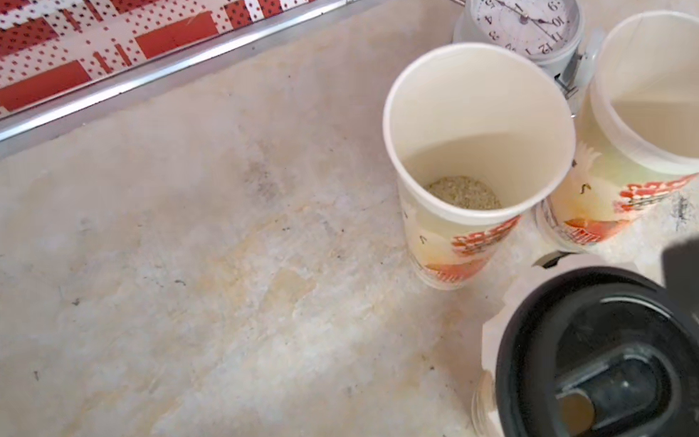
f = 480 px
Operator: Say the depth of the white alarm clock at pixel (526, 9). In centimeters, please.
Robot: The camera is 40.1 cm from the white alarm clock at pixel (526, 9).
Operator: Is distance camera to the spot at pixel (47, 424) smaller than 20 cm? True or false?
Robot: False
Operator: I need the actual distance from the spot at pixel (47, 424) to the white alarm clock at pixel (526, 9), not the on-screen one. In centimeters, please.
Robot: Best guess: 45.6 cm.
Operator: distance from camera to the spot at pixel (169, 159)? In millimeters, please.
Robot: 421 mm from the camera.
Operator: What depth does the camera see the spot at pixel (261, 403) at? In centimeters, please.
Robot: 34.4 cm or so.
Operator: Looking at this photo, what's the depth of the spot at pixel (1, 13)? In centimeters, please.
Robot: Its depth is about 41.5 cm.
